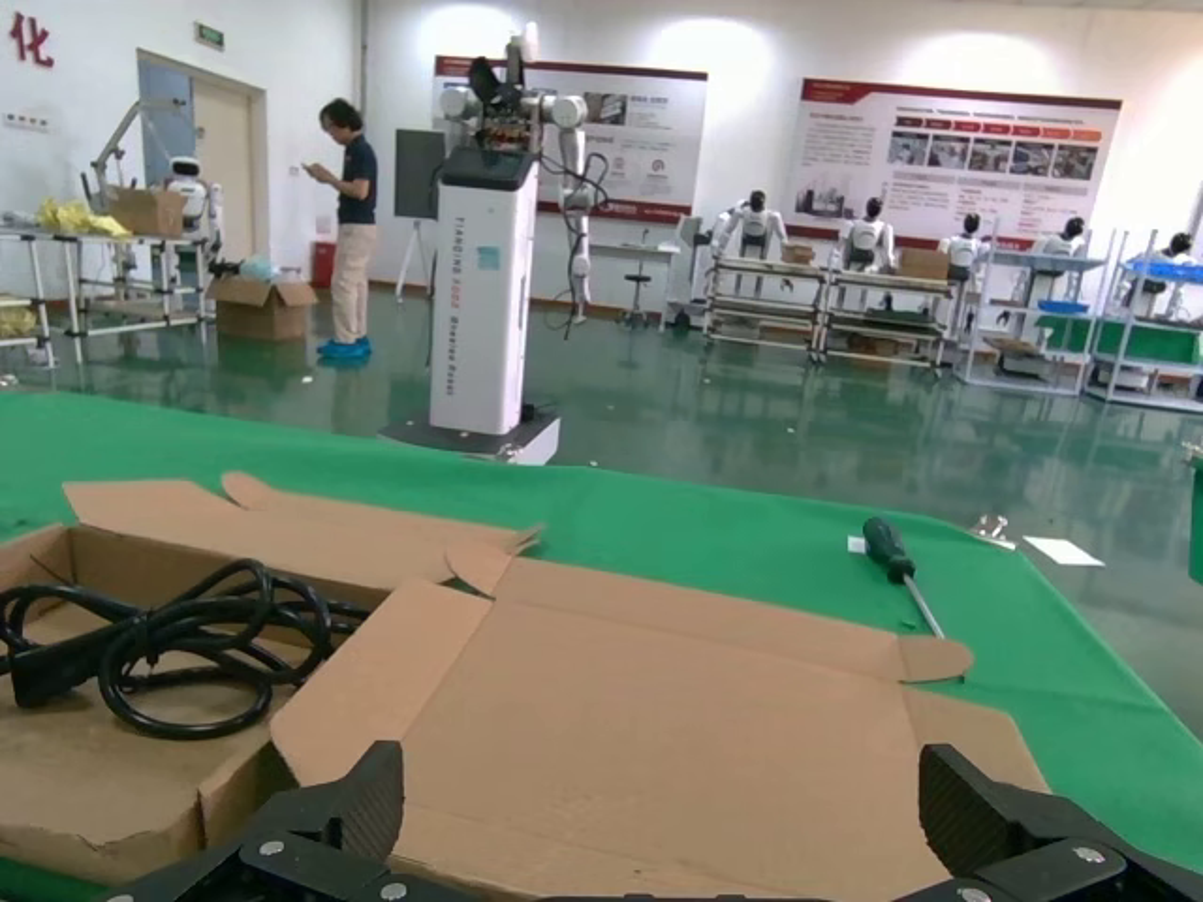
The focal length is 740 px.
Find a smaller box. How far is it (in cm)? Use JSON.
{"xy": [269, 311], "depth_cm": 511.5}
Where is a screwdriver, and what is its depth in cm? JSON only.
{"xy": [884, 544], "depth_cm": 66.6}
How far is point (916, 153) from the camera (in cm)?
628.6
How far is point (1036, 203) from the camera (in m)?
6.210
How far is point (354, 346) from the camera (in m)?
5.044
